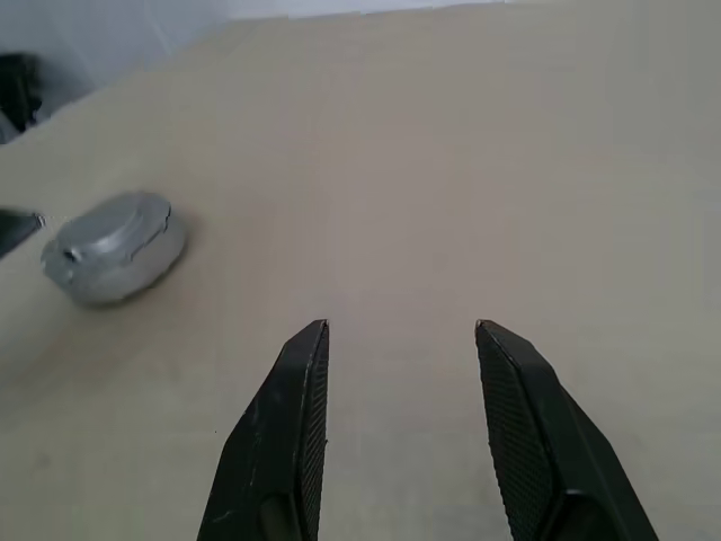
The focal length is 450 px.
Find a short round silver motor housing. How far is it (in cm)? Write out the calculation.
Location: (112, 262)
Opposite edges: (57, 284), (174, 215)
Apparent size = √((174 − 57)² + (284 − 215)²) = 136 px
Physical size ≈ 8.3 cm
Distance from the camera = focal length × physical size ÷ apparent size = 450 × 8.3 ÷ 136 = 27.5 cm
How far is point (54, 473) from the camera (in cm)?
19.9
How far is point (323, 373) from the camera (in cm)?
9.0
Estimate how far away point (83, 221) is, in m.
0.295
